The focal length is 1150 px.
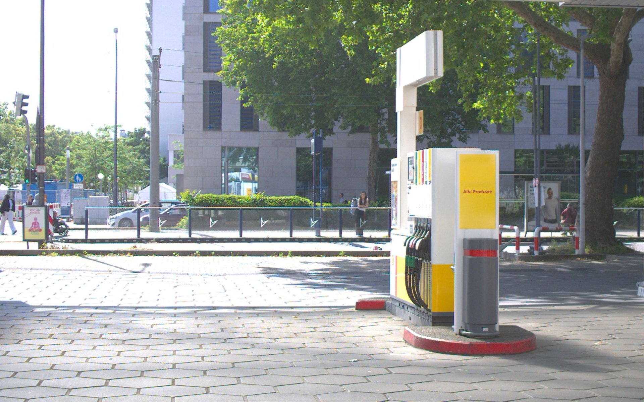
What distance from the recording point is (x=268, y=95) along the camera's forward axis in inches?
2527

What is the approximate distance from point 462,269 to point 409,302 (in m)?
2.70

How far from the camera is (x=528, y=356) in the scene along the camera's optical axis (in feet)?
34.2

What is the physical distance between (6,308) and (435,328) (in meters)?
5.89

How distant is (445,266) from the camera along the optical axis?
11.8 meters

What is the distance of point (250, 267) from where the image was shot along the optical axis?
2401 cm

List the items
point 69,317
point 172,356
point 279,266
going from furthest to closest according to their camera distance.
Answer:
point 279,266
point 69,317
point 172,356

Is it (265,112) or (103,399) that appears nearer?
(103,399)

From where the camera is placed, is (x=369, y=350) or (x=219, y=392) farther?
(x=369, y=350)

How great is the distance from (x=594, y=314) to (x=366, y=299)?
3.62 meters

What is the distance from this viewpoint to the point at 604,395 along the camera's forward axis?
841 cm

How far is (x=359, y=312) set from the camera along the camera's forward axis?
14498mm

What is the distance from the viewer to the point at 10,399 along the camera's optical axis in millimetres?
8032

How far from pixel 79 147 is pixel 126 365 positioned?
63.5 meters

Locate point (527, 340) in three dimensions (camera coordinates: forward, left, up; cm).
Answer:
(1061, -191, -132)

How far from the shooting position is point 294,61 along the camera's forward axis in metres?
66.7

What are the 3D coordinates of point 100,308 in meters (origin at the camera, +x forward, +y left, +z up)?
(14.58, 2.78, -1.41)

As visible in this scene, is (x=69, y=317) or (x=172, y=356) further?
(x=69, y=317)

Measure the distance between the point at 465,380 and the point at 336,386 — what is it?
3.53 ft

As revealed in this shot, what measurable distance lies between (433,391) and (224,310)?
21.3 ft

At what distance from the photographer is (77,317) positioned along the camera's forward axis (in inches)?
536

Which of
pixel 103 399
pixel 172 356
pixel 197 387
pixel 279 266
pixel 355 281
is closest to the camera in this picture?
pixel 103 399

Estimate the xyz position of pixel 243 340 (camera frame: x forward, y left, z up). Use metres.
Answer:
(11.62, 0.77, -1.44)
